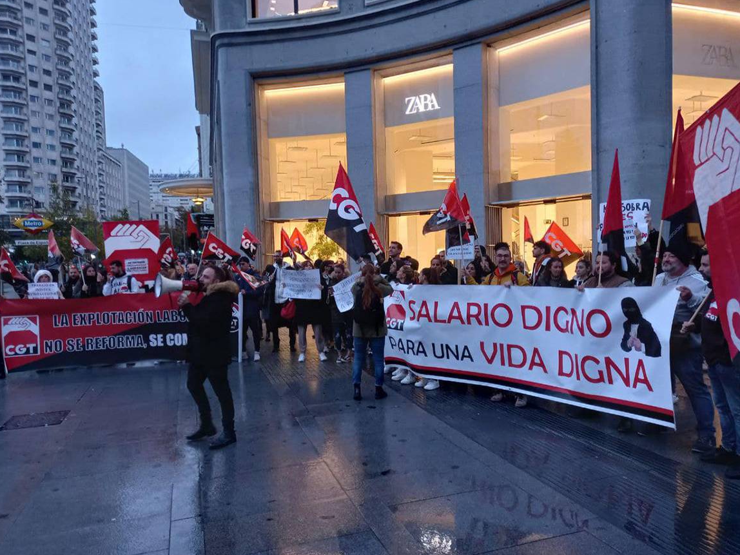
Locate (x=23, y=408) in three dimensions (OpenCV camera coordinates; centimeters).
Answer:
(-454, 172, 763)

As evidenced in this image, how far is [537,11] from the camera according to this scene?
51.0 feet

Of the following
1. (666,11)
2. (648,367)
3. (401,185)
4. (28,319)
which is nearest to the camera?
(648,367)

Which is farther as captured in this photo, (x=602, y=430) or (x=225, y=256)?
(x=225, y=256)

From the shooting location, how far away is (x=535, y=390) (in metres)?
6.54

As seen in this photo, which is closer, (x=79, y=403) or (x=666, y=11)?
(x=79, y=403)

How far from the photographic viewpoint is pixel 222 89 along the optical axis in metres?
20.6

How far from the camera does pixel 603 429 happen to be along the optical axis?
592cm

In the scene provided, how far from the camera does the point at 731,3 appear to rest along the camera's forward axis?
14464 mm

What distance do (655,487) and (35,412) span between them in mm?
7089

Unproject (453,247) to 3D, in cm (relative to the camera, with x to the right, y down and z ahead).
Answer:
(129, -46, 904)

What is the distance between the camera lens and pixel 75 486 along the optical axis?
16.3 feet

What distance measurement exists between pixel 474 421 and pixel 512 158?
1236 cm

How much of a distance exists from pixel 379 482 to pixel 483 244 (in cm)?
1270

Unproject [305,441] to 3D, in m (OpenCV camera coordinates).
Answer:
(-0.65, 1.66, 5.92)

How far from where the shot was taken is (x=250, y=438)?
240 inches

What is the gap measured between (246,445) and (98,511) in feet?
5.35

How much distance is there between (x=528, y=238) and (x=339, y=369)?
5523mm

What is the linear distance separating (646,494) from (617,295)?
193 centimetres

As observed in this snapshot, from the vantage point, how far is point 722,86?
14452mm

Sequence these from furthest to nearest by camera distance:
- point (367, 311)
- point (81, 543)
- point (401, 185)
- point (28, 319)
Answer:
point (401, 185), point (28, 319), point (367, 311), point (81, 543)

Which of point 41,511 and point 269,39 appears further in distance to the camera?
point 269,39

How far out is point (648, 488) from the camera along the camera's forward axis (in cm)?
451
